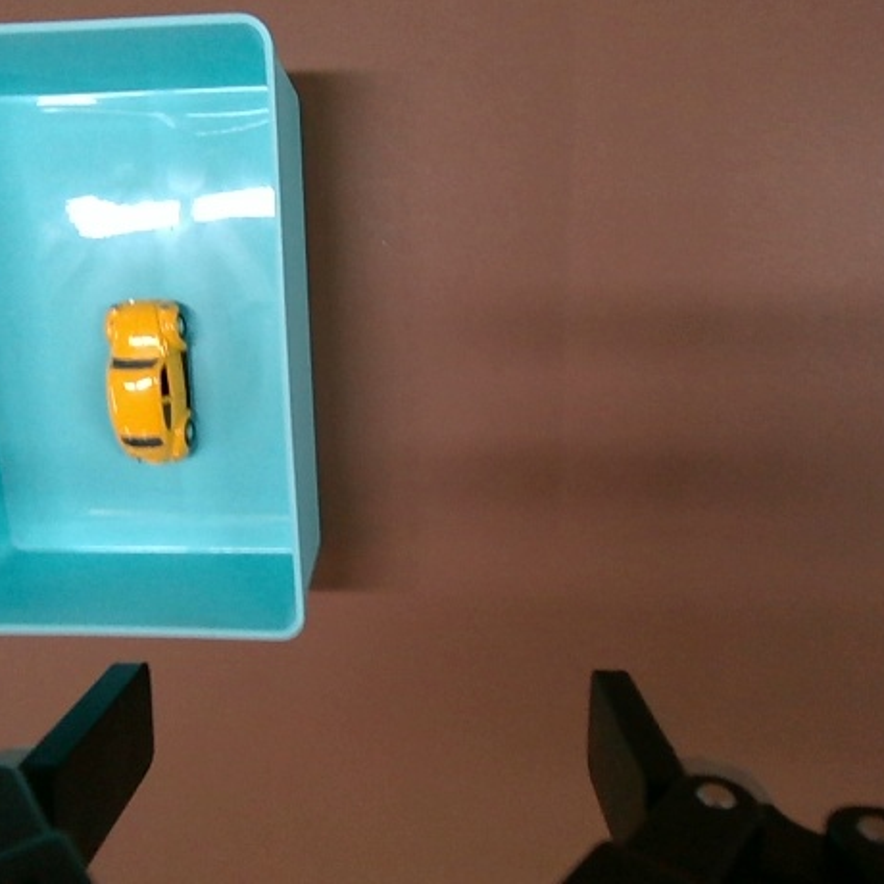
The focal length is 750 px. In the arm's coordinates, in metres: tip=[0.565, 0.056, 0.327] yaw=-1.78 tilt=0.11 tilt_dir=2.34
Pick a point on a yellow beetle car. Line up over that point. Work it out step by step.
Yellow beetle car: pixel (147, 331)
Where the gripper would land: (436, 433)
Offset right in the image ≈ -0.178 m
Offset up in the image ≈ 0.071 m
Image right, in the arm's axes = (cos(yaw), sin(yaw)) = (cos(-1.78), sin(-1.78)) = (-0.208, -0.978)
Image up, in the arm's axes = (-sin(yaw), cos(yaw)) = (0.978, -0.208)
Move = offset right · image right + offset up · image up = -0.178 · (-0.208, -0.978) + 0.071 · (0.978, -0.208) = (0.106, 0.159) m
Goal = tip + move = (0.565, 0.056) + (0.106, 0.159) = (0.671, 0.215) m
Distance to move = √(0.106² + 0.159²) = 0.191 m
Lined up before moving (within 0.02 m)? 0.191 ≥ 0.02, so no
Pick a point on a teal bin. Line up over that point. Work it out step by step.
Teal bin: pixel (25, 177)
Where the gripper would land: (436, 433)
Offset right in the image ≈ -0.256 m
Offset up in the image ≈ 0.167 m
Image right, in the arm's axes = (cos(yaw), sin(yaw)) = (cos(-1.78), sin(-1.78)) = (-0.208, -0.978)
Image up, in the arm's axes = (-sin(yaw), cos(yaw)) = (0.978, -0.208)
Move = offset right · image right + offset up · image up = -0.256 · (-0.208, -0.978) + 0.167 · (0.978, -0.208) = (0.217, 0.216) m
Goal = tip + move = (0.565, 0.056) + (0.217, 0.216) = (0.782, 0.272) m
Distance to move = √(0.217² + 0.216²) = 0.306 m
Lined up before moving (within 0.02 m)? 0.306 ≥ 0.02, so no
